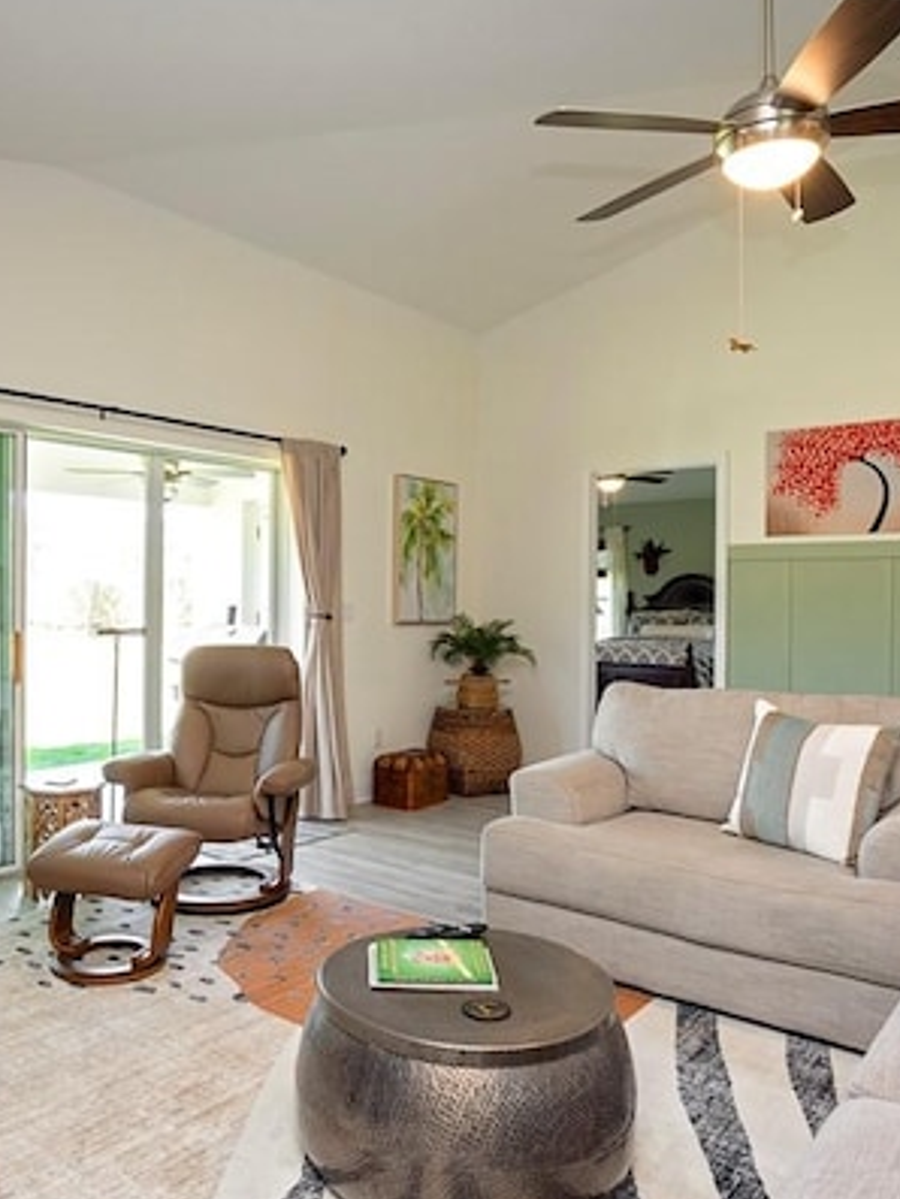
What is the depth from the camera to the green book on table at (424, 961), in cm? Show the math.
Edges: (366, 963), (495, 965)
Actual size across the view ≈ 28.6 cm
Apparent size = √((495 - 366)² + (965 - 963)²) = 129 px
Focal length ≈ 910 px
Depth = focal length × actual size / apparent size = 910 × 28.6 / 129 = 201.8 cm
